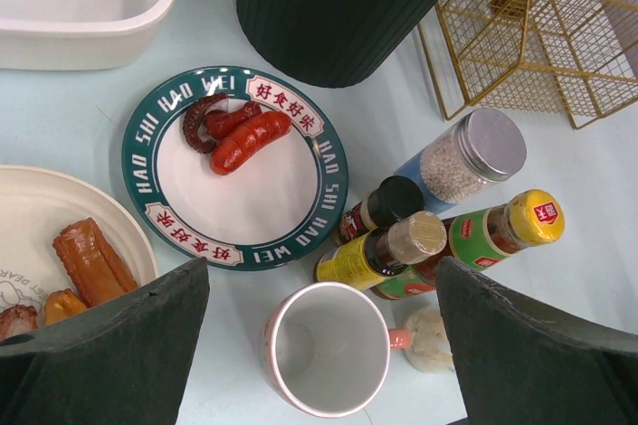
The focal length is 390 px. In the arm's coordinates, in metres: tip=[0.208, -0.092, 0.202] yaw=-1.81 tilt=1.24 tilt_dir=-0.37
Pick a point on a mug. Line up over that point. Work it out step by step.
Mug: pixel (329, 338)
Where the gripper would land: (240, 317)
Offset right in the picture ≈ 0.065 m
Offset up in the picture ≈ -0.017 m
Picture right, in the arm's axes = (cos(yaw), sin(yaw)) = (cos(-1.81), sin(-1.81)) = (-0.237, -0.972)
Picture up, in the arm's axes = (-sin(yaw), cos(yaw)) = (0.972, -0.237)
Move = offset right × picture right + offset up × picture up = 0.065 × (-0.237, -0.972) + (-0.017) × (0.972, -0.237) = (-0.032, -0.059) m
New position = tip + move = (0.208, -0.092) + (-0.032, -0.059) = (0.176, -0.151) m
Length of the move = √((-0.032)² + (-0.059)²) = 0.067 m
Already lined up (within 0.02 m)? 0.067 ≥ 0.02, so no
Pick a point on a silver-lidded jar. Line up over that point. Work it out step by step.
Silver-lidded jar: pixel (473, 157)
Where the gripper would land: (240, 317)
Offset right in the picture ≈ 0.138 m
Offset up in the picture ≈ 0.105 m
Picture right, in the arm's axes = (cos(yaw), sin(yaw)) = (cos(-1.81), sin(-1.81)) = (-0.237, -0.972)
Picture up, in the arm's axes = (-sin(yaw), cos(yaw)) = (0.972, -0.237)
Move = offset right × picture right + offset up × picture up = 0.138 × (-0.237, -0.972) + 0.105 × (0.972, -0.237) = (0.069, -0.159) m
New position = tip + move = (0.208, -0.092) + (0.069, -0.159) = (0.277, -0.251) m
Length of the move = √(0.069² + (-0.159)²) = 0.173 m
Already lined up (within 0.02 m)? 0.173 ≥ 0.02, so no
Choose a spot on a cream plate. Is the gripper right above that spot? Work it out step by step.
Cream plate: pixel (10, 205)
Where the gripper would land: (240, 317)
Offset right in the picture ≈ -0.175 m
Offset up in the picture ≈ 0.073 m
Picture right, in the arm's axes = (cos(yaw), sin(yaw)) = (cos(-1.81), sin(-1.81)) = (-0.237, -0.972)
Picture up, in the arm's axes = (-sin(yaw), cos(yaw)) = (0.972, -0.237)
Move = offset right × picture right + offset up × picture up = -0.175 × (-0.237, -0.972) + 0.073 × (0.972, -0.237) = (0.112, 0.153) m
New position = tip + move = (0.208, -0.092) + (0.112, 0.153) = (0.320, 0.061) m
Length of the move = √(0.112² + 0.153²) = 0.190 m
Lined up (within 0.02 m)? 0.190 ≥ 0.02, so no
